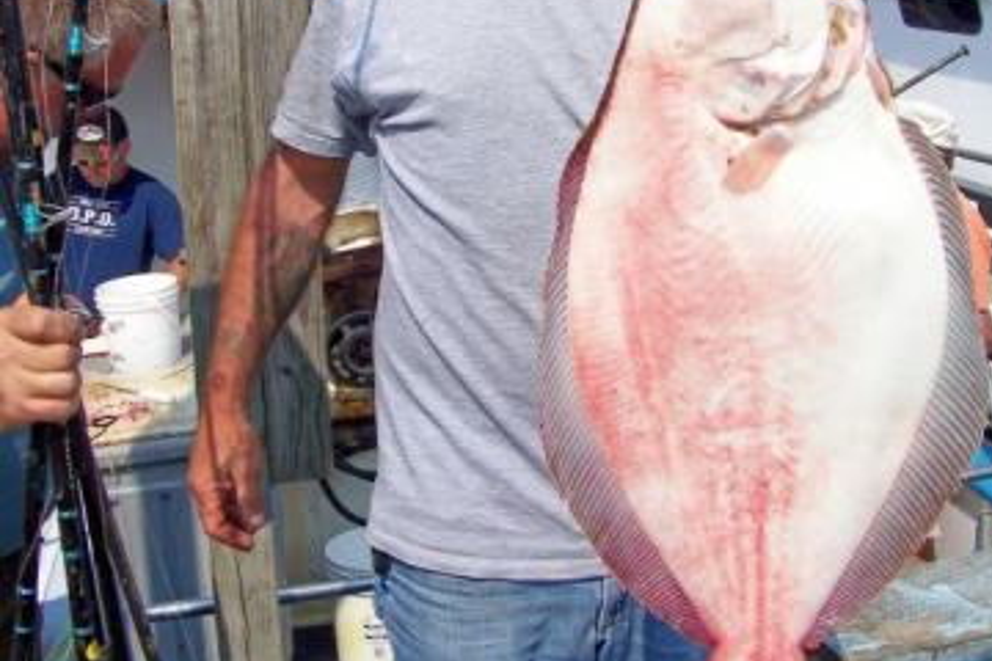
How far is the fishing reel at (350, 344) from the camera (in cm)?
468.8
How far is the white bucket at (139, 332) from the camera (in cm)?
355.5
